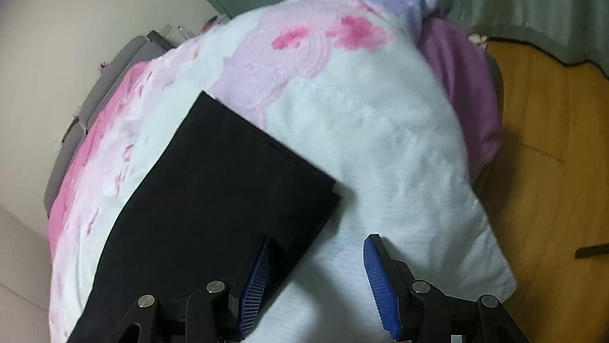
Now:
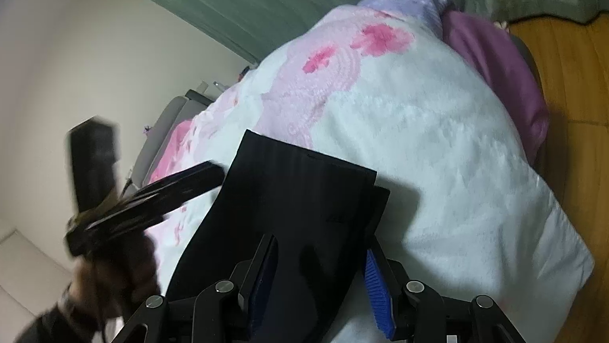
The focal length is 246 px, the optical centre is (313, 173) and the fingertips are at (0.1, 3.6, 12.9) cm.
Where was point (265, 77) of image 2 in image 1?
[231, 39]
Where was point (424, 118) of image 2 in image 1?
[381, 122]
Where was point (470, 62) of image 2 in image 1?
[439, 74]
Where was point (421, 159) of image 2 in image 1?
[369, 162]
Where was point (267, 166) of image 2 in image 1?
[216, 134]
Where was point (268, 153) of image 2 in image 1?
[219, 121]
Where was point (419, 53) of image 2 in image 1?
[391, 57]
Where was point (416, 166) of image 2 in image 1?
[363, 167]
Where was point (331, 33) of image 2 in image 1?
[309, 12]
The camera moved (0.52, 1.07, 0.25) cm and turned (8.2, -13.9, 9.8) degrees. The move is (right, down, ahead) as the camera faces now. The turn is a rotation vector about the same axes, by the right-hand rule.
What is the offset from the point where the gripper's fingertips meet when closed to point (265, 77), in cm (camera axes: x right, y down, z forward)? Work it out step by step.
In image 1: (231, 39)
Lens distortion: too large to triangulate
Depth by eye ≈ 26.8 cm
Right of the camera ≈ -5.6 cm
Down from the camera ≈ -11.2 cm
Offset = (right, down, depth) − fingertips = (-5.6, -11.2, 26.8) − (0.1, 3.6, 12.9) = (-5.7, -14.8, 13.9) cm
Between the fingers? no
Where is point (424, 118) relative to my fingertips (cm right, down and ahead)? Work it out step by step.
In image 1: (381, 122)
Lens distortion: too large to triangulate
Depth by eye ≈ 11.8 cm
Right of the camera ≈ 5.9 cm
Down from the camera ≈ -2.9 cm
Offset = (right, down, depth) − fingertips = (5.9, -2.9, 11.8) − (0.1, 3.6, 12.9) = (5.8, -6.5, -1.1) cm
Between the fingers? no
